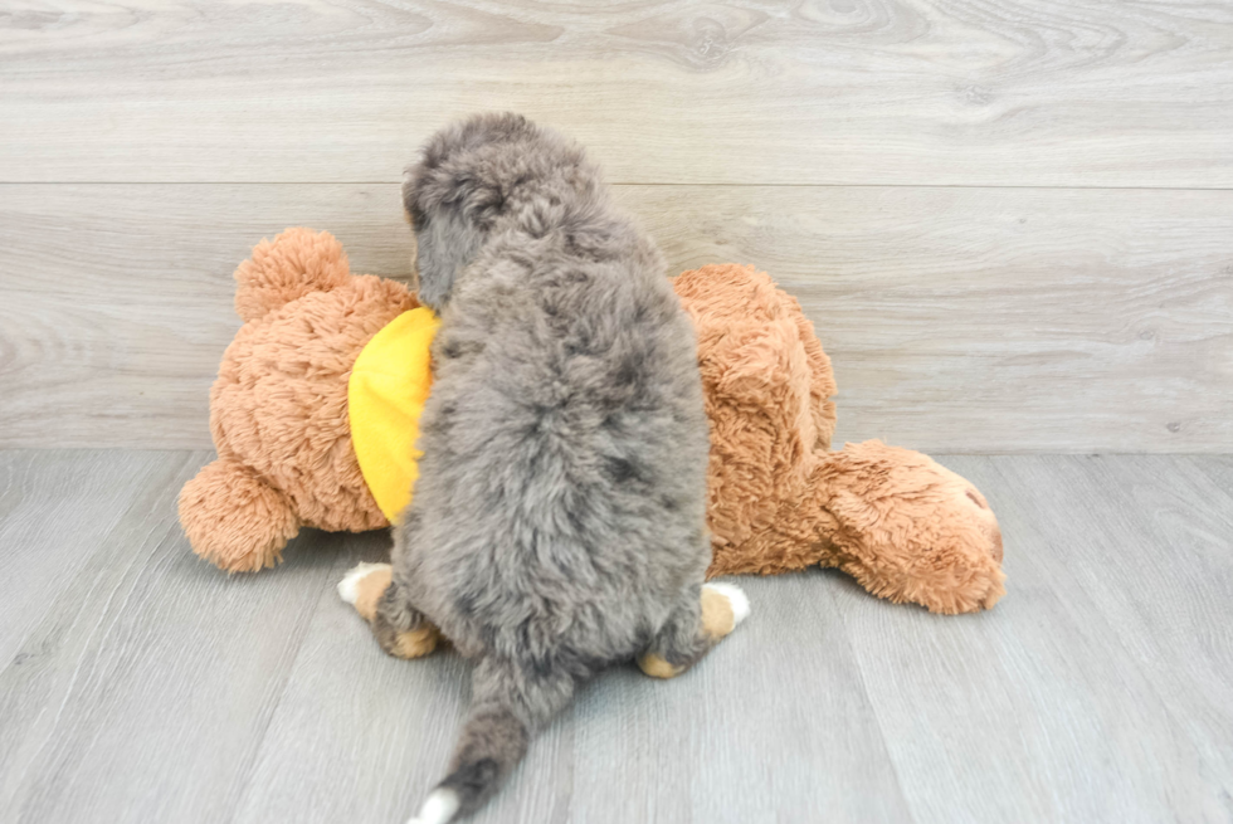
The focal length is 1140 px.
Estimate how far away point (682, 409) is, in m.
0.55
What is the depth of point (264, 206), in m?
0.68
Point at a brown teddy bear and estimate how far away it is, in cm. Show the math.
Pixel: (746, 418)
Endpoints: (218, 386), (979, 493)
Span in the image = sqrt((979 - 218)**2 + (493 - 386)**2) = 768 px
Real span ~ 42.0 cm
Distance from the camera = focal length * real span / span in the image = 1140 * 42.0 / 768 = 62.3 cm
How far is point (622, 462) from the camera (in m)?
0.53
